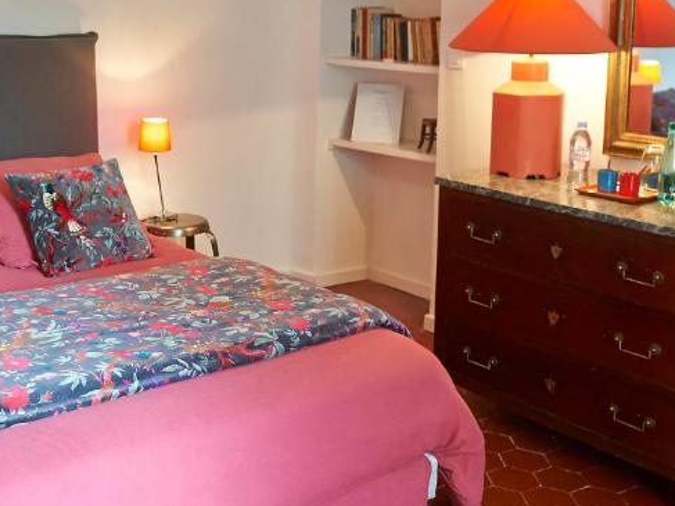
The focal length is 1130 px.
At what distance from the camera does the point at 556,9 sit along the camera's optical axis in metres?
3.94

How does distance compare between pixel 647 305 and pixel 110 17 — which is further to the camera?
pixel 110 17

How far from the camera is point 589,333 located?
3.65 m

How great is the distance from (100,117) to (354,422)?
8.81 ft

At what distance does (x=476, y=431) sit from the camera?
10.8ft

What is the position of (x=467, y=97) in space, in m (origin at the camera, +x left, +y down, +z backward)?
(-0.54, -0.64, -4.83)

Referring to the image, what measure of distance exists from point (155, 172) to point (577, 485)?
2.58 metres

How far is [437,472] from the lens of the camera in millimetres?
3423

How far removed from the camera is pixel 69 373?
280cm

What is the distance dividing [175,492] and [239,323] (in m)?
0.77

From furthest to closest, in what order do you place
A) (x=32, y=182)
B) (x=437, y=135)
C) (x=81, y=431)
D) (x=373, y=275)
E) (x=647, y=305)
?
(x=373, y=275)
(x=437, y=135)
(x=32, y=182)
(x=647, y=305)
(x=81, y=431)

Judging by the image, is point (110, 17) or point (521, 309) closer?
point (521, 309)

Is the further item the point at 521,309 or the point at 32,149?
the point at 32,149

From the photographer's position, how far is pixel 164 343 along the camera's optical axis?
3.06 meters

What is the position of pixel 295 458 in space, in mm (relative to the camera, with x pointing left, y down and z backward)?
(103, 513, -2797)

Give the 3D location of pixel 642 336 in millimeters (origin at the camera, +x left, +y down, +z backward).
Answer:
(-910, 253, -3482)

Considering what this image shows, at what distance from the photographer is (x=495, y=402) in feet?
13.3

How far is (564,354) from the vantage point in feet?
12.3

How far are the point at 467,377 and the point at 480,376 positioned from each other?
0.06m

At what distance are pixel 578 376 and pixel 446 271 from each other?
0.66 m

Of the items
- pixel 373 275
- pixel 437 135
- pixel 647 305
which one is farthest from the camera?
pixel 373 275

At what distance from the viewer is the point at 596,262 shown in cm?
359

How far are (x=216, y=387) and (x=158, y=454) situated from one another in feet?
1.12
